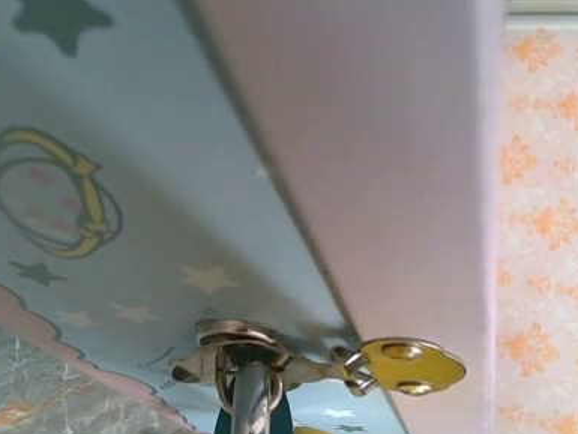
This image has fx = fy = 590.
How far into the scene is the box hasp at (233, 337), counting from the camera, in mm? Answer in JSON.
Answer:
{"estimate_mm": 76}
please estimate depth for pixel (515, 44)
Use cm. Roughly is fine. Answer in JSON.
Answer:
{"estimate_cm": 76}
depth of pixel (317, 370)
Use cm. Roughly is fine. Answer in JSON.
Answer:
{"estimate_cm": 8}
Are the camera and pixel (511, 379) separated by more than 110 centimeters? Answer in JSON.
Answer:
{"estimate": false}
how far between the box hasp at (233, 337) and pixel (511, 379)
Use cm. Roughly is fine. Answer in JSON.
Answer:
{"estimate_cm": 65}
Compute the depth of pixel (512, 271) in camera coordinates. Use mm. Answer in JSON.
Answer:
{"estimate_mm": 684}
